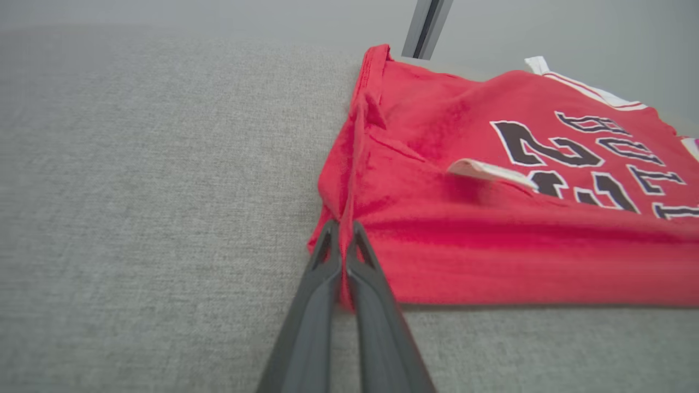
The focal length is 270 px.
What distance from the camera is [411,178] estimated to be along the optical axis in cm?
13.8

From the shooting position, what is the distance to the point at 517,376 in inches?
3.99

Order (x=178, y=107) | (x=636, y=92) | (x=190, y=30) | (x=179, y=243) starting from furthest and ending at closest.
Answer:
(x=636, y=92) → (x=190, y=30) → (x=178, y=107) → (x=179, y=243)

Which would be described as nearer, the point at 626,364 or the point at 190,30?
the point at 626,364

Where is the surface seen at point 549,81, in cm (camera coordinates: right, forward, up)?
(20.3, 26.5, 13.0)

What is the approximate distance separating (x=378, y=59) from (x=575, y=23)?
63.5 cm

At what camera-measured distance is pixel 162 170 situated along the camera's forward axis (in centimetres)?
13.2

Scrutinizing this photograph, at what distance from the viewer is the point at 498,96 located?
0.223m

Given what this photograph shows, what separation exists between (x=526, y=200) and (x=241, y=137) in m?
0.165

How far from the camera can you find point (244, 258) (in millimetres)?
111

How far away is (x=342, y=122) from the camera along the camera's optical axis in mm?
183

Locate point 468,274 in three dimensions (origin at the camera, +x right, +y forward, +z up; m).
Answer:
(0.052, 0.117, -0.029)

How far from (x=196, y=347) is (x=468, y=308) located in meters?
0.108

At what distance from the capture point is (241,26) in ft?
1.797

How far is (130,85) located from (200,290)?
0.554 feet

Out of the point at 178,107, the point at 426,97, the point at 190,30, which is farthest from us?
the point at 190,30

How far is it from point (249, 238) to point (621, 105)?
40.9cm

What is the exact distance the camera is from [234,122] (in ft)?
0.540

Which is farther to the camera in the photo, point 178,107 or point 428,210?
point 178,107

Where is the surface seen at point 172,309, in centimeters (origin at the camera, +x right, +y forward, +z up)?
(-6.4, 9.5, -3.7)

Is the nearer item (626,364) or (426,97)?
(626,364)

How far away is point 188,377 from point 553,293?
0.150 metres

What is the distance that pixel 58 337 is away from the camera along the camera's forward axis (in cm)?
8.4
